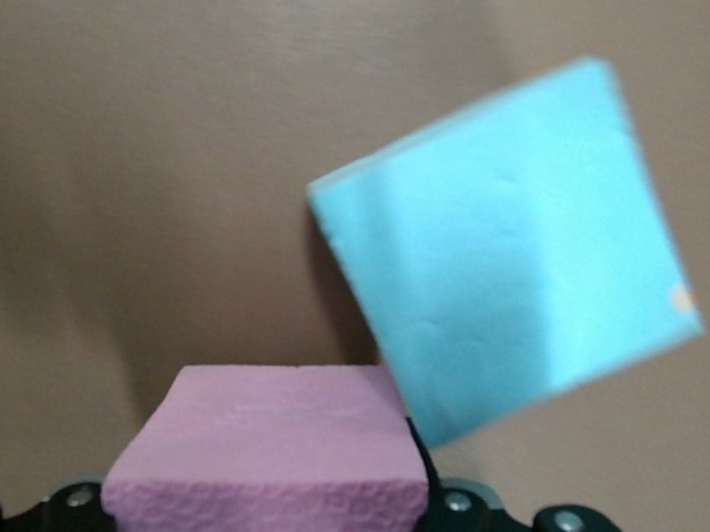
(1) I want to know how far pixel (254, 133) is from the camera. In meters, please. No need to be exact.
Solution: 0.17 m
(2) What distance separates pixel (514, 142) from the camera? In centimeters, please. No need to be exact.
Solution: 11 cm
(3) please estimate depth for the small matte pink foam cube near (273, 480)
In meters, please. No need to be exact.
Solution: 0.11 m
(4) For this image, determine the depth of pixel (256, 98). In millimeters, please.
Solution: 164 mm
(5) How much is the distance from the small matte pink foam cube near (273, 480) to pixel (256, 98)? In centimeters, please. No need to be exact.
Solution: 10 cm
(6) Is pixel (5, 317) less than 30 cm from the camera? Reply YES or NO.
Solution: YES
